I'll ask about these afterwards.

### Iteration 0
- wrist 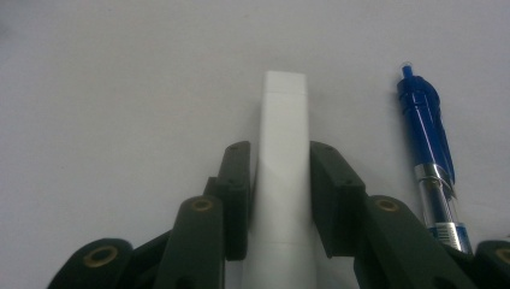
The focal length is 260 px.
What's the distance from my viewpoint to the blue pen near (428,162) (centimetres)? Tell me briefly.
Roughly 10.4 centimeters.


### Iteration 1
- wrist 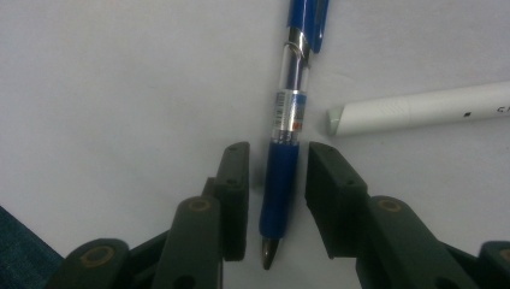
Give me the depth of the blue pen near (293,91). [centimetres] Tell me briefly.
Depth: 10.4 centimeters.

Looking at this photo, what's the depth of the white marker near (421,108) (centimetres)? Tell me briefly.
Depth: 9.9 centimeters.

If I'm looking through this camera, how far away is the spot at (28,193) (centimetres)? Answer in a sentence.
The camera is 13.0 centimeters from the spot at (28,193).

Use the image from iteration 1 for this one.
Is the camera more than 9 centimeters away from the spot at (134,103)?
yep


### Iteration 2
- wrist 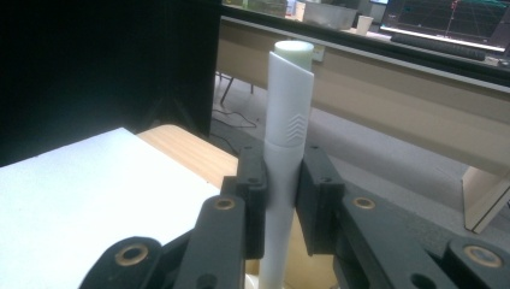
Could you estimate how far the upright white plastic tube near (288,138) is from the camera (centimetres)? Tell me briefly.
8.2 centimeters from the camera.


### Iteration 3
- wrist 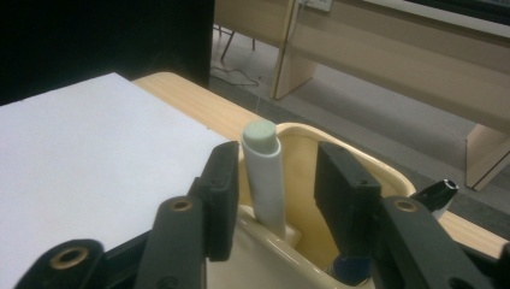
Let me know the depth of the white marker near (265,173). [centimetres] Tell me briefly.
Depth: 8.5 centimeters.

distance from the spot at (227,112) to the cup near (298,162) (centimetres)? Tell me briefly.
approx 24.0 centimeters

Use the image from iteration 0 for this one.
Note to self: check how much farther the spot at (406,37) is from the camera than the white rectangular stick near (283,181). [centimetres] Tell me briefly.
Approximately 7.0 centimeters.

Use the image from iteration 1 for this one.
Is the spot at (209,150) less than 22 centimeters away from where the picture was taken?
yep

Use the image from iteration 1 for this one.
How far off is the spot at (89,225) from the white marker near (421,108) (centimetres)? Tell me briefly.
Somewhere around 15.9 centimeters.

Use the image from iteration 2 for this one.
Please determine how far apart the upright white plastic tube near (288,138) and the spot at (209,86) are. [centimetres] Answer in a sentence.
The distance is about 117.5 centimeters.

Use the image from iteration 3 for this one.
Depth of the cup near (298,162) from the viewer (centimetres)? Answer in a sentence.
It's roughly 17.2 centimeters from the lens.

